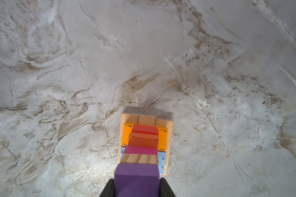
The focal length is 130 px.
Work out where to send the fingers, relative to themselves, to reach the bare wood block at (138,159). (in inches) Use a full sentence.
I can touch the bare wood block at (138,159) with my fingertips by moving 0.1 in to the right, 0.3 in up and 0.6 in forward.
